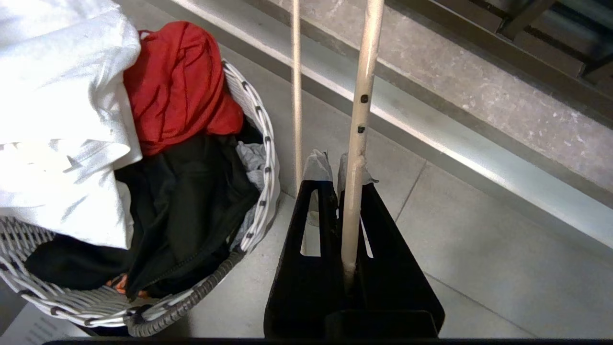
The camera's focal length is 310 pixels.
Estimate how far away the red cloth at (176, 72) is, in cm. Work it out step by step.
Physical span ~ 12.4 cm
Edges: (164, 25), (192, 135)
Span in the image = sqrt((192 - 164)**2 + (135 - 25)**2) = 114 px
Depth = focal length * physical span / span in the image = 310 * 12.4 / 114 = 33.7 cm
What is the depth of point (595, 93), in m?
0.408
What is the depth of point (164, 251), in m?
0.349
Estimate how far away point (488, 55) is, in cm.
45.2
